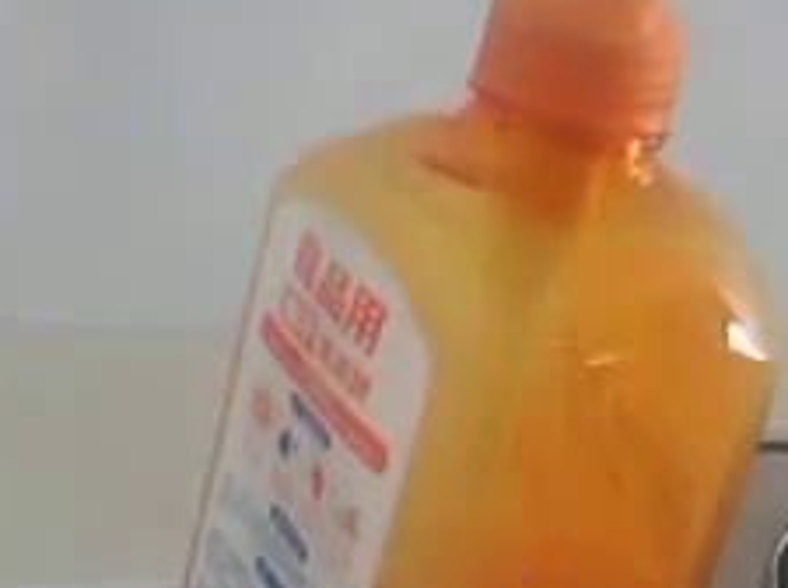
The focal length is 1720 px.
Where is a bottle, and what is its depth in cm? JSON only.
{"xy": [513, 351], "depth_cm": 27.6}
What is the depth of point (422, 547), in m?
0.285
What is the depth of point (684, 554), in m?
0.312
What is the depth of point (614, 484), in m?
0.293
